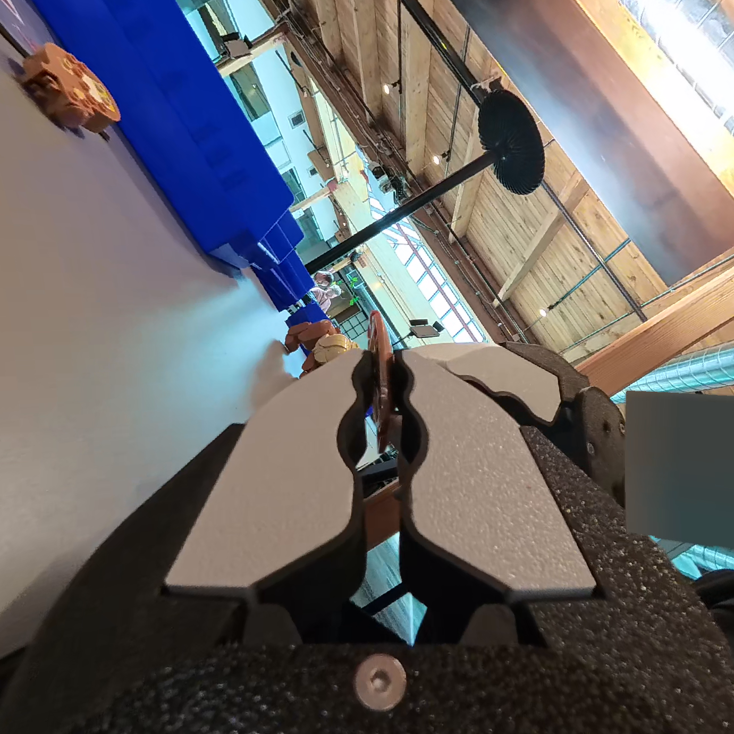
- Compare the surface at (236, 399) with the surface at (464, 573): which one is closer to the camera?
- The surface at (464, 573).
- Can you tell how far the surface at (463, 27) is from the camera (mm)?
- 4143 millimetres.
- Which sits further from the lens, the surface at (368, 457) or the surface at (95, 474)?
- The surface at (368, 457).
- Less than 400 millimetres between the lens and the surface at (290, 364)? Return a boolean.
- False
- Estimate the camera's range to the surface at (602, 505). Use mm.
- 73 millimetres.
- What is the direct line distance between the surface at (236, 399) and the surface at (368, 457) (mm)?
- 894 millimetres.
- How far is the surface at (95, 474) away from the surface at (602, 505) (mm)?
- 115 millimetres.
